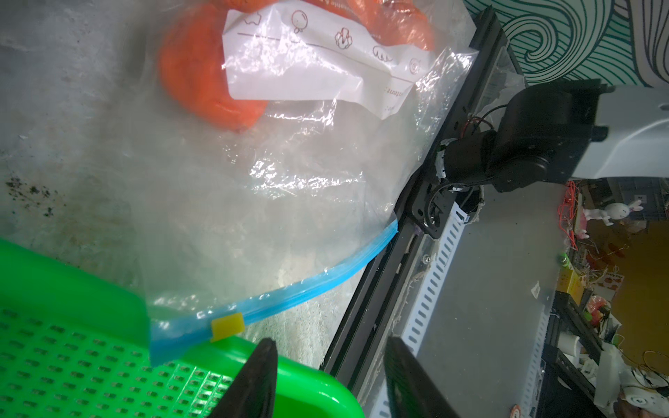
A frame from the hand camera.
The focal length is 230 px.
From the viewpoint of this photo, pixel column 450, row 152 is 30.0 cm away.
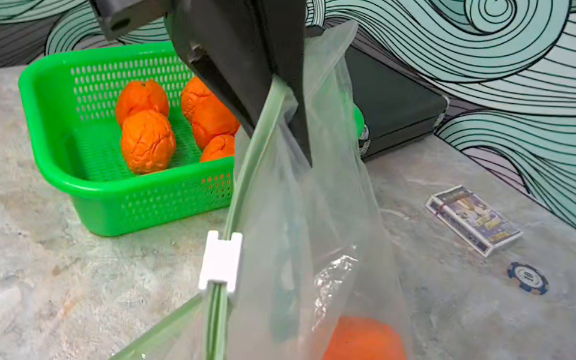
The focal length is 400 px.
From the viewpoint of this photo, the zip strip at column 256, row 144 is 14.3 cm away.
